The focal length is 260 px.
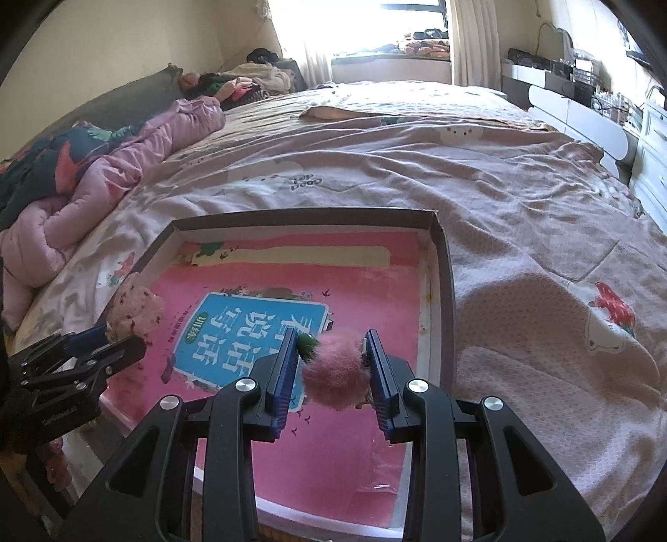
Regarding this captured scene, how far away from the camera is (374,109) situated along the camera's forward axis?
616 mm

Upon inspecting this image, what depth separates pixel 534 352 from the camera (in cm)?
12.6

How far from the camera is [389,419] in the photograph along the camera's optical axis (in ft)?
0.215

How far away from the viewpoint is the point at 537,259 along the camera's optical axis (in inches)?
6.75

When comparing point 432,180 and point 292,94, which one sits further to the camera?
point 292,94

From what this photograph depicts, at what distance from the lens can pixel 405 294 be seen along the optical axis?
18.8 centimetres

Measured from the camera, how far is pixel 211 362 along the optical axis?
0.171m

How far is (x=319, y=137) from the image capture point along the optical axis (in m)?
0.445

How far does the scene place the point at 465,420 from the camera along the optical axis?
0.199 ft

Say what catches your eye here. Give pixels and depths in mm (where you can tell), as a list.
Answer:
- bow (136, 311): 161 mm
- pink fluffy pom-pom clip (336, 386)

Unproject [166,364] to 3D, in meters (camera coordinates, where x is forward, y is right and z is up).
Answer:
(0.173, -0.139, -0.077)

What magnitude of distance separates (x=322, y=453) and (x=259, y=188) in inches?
13.46

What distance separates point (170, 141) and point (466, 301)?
43.49 inches

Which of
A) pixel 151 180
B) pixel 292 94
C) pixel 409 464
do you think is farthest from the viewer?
pixel 292 94

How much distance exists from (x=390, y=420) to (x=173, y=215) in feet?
1.419

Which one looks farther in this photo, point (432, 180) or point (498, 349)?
point (432, 180)

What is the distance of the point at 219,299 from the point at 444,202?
0.236 meters

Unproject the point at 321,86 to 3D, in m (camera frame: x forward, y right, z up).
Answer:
(1.801, -0.086, 1.630)
